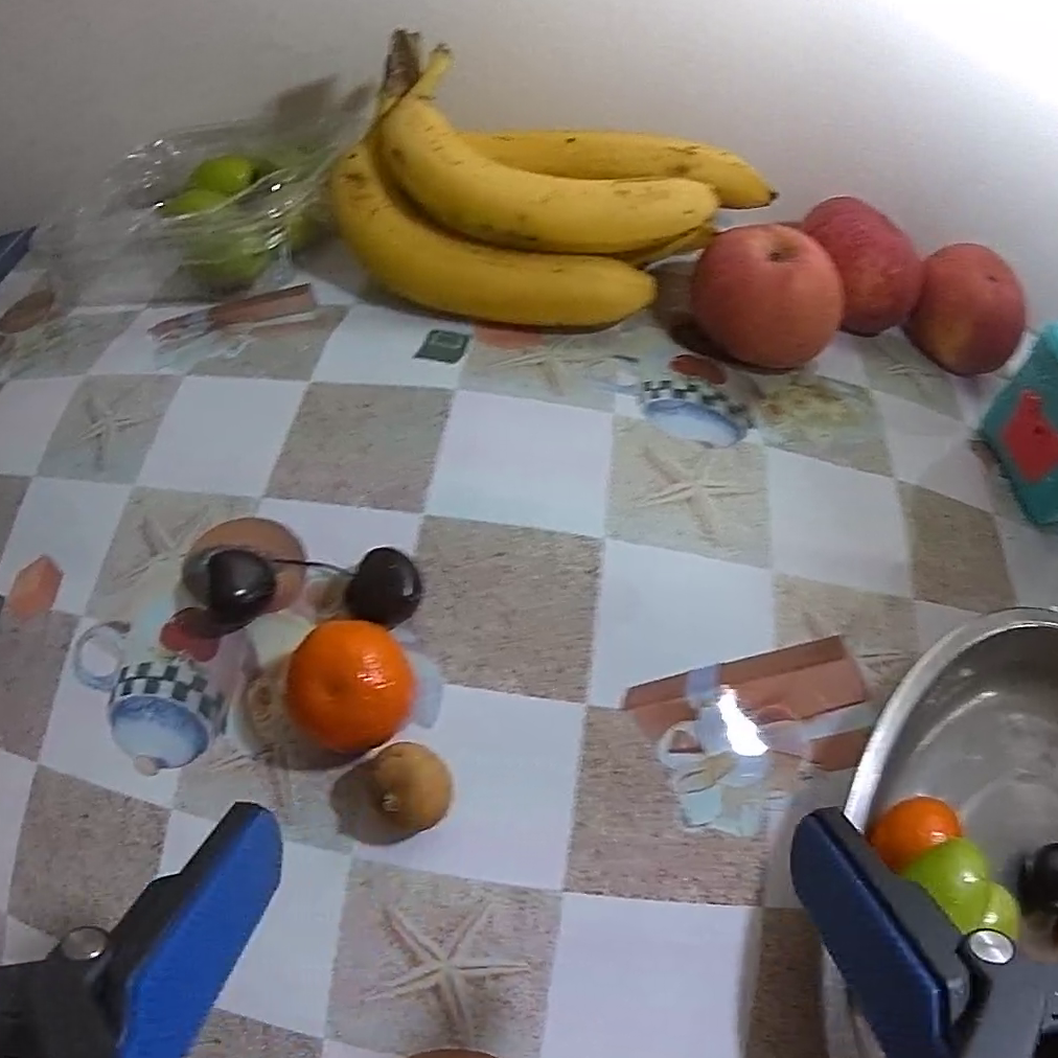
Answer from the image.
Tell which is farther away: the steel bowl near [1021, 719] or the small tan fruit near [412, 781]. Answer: The steel bowl
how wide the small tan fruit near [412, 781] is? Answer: About 2.2 cm
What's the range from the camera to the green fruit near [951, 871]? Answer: About 14.0 cm
